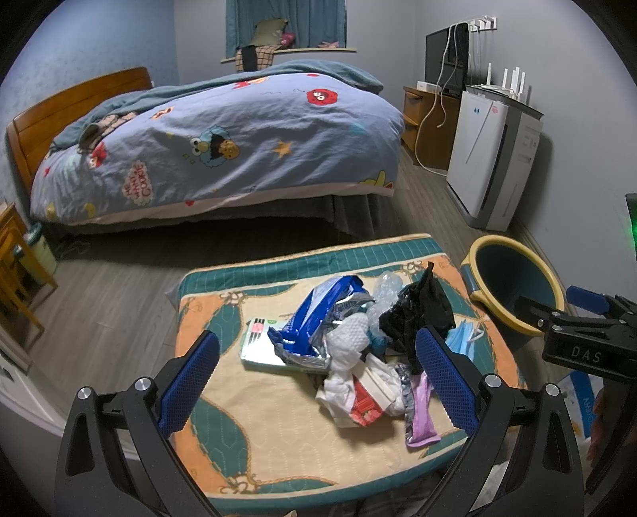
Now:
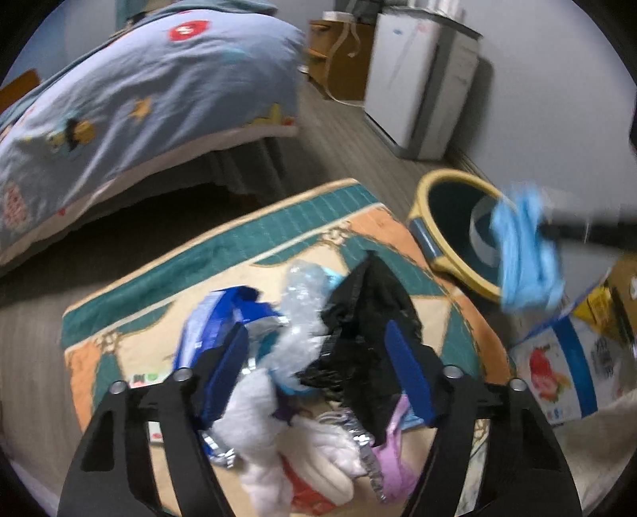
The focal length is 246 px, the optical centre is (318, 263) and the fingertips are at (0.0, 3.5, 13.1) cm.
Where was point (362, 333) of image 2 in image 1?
[420, 302]
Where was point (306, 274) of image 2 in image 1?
[392, 281]
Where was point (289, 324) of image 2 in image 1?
[378, 301]
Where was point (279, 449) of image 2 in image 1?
[353, 372]
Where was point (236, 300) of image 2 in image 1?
[351, 281]
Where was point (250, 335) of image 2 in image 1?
[357, 299]
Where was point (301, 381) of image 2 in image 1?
[381, 327]
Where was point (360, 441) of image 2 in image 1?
[405, 381]
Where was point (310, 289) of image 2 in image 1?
[393, 287]
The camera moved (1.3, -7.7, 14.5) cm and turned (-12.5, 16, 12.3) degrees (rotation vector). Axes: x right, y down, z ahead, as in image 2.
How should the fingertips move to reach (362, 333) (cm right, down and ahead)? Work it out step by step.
Same point in image 1: (420, 302)
Lens distortion: small
Without the rotation = (420, 302) rotated by (12.5, -16, -12.3) degrees = (346, 233)
Disparity in y = 233 - 333 = -100 px
Pixels from centre = 233 - 263 = -30 px
Depth = (focal length · move down - pixels from centre · move ahead) / disparity = (246 · (-7.7) - (-30) · 14.5) / (-100) = (-1894.2 - (-435)) / (-100) = -1459.2 / (-100) = 14.6 cm
Right of the camera ≈ 2.7 cm
Down from the camera ≈ 4.3 cm
Offset = (right, down, depth) - fingertips = (2.7, 4.3, 14.6) - (0.0, 3.5, 13.1) = (2.7, 0.8, 1.5) cm
Between the fingers? maybe
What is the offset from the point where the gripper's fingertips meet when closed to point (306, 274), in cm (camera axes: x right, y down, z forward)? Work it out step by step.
Same point in image 1: (392, 281)
Lens distortion: small
Without the rotation = (392, 281) rotated by (12.5, -16, -12.3) degrees = (318, 219)
Disparity in y = 219 - 274 = -55 px
Pixels from centre = 219 - 263 = -44 px
Depth = (focal length · move down - pixels from centre · move ahead) / disparity = (246 · (-7.7) - (-44) · 14.5) / (-55) = (-1894.2 - (-638)) / (-55) = -1256.2 / (-55) = 22.8 cm
Right of the camera = (x - centre x) · depth / focal length = (306 - 318) · 22.8 / 246 = -1.1 cm
Down from the camera = (y - centre y) · depth / focal length = (274 - 263) · 22.8 / 246 = 1.0 cm
Offset = (right, down, depth) - fingertips = (-1.1, 1.0, 22.8) - (0.0, 3.5, 13.1) = (-1.1, -2.5, 9.7) cm
Between the fingers? no
